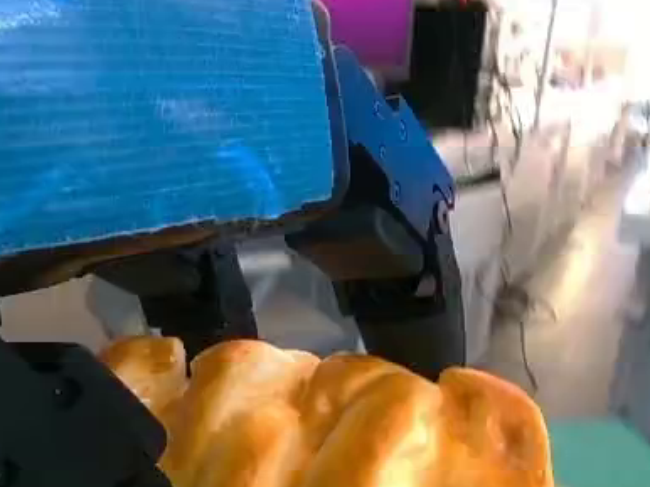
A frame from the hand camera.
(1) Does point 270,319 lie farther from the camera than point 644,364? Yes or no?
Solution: yes
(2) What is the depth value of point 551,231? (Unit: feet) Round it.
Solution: Approximately 9 ft.
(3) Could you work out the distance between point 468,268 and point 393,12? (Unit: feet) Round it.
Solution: They're about 2 ft apart.
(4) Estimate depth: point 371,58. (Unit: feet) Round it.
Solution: The depth is 5 ft.
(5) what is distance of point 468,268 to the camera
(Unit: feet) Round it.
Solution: Point 468,268 sits about 5 ft away.
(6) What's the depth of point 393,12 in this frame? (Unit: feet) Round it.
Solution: I'd estimate 5 ft.
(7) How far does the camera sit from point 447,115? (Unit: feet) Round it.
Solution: Somewhere near 5 ft.
